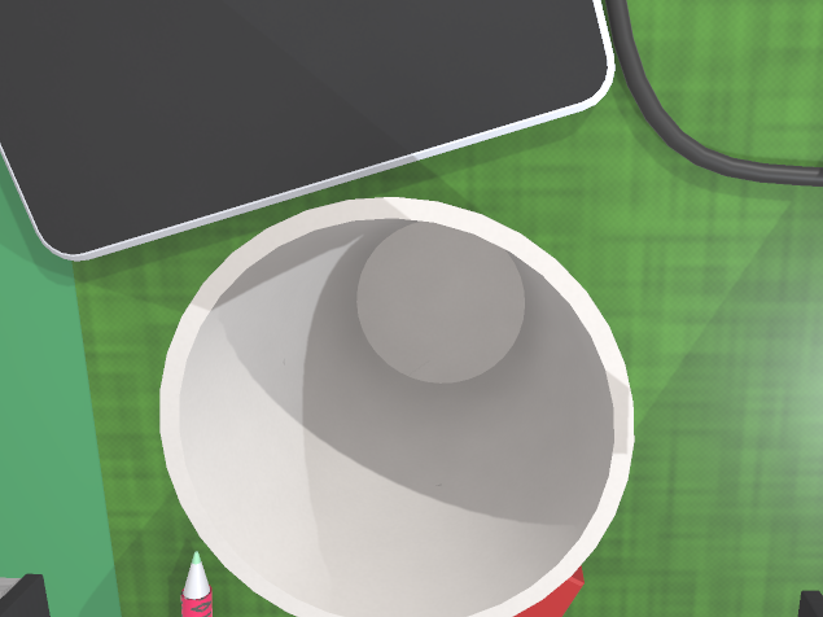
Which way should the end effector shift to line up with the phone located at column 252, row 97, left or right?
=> left
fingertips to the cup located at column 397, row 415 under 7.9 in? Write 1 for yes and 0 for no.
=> 1
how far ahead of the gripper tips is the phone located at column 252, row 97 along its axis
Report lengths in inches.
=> 4.3 in
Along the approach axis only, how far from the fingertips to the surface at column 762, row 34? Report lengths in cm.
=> 11.9 cm
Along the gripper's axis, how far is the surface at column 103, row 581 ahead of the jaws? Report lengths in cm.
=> 11.4 cm
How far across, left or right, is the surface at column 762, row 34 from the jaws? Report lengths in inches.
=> right by 2.9 in
